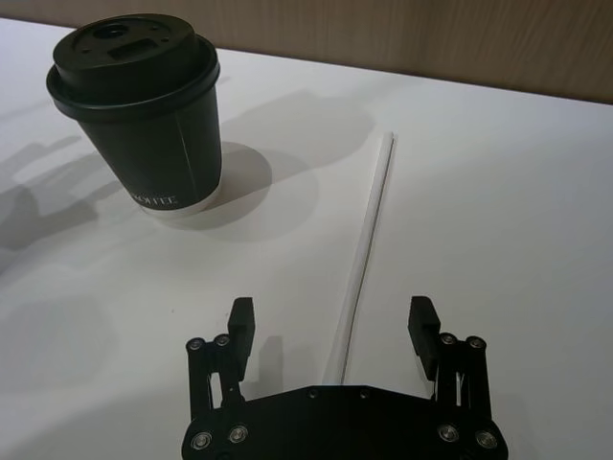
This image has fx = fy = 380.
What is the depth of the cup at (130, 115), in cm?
19.8
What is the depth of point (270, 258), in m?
0.242
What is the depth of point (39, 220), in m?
0.270
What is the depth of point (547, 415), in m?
0.175
